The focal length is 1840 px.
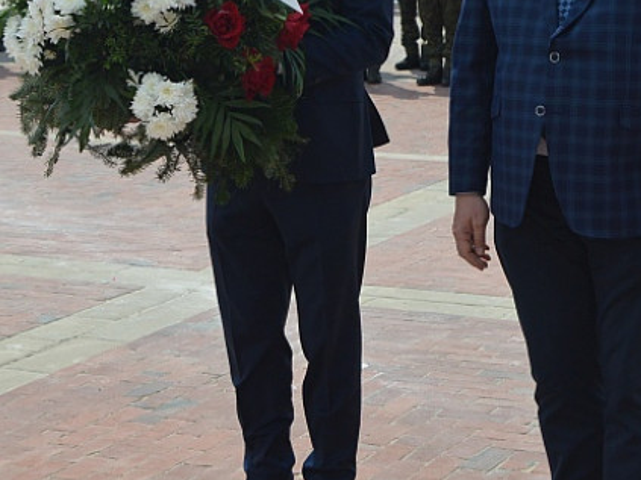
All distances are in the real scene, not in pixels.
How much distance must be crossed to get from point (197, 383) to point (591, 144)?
271 cm

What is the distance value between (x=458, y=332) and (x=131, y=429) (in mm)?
1780

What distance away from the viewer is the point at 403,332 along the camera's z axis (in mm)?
7430

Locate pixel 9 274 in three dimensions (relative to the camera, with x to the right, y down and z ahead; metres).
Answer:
(-1.44, 0.16, 8.52)

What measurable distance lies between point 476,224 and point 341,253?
52 centimetres

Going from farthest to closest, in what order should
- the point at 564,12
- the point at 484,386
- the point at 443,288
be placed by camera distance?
the point at 443,288
the point at 484,386
the point at 564,12

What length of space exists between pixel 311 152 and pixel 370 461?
4.32 feet

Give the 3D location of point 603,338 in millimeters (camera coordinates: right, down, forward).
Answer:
(676, 234, 4413)

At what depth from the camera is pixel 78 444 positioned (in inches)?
235

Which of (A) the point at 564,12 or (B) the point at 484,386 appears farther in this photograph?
(B) the point at 484,386

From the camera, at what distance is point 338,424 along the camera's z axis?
5087mm

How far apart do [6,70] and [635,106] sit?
545 inches

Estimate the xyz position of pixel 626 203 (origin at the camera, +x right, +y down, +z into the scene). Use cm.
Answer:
(71, -8, 428)

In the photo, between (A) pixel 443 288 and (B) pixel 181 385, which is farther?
(A) pixel 443 288

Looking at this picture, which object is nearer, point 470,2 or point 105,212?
point 470,2

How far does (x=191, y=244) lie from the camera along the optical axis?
9213 mm

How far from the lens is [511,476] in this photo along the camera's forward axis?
5664 mm

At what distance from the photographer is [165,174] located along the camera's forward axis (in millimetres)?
4717

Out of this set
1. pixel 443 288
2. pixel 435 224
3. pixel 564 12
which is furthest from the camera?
pixel 435 224

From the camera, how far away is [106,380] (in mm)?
6707

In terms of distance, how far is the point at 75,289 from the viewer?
819cm

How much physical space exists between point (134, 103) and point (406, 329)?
3.17 meters

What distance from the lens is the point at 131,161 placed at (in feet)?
15.4
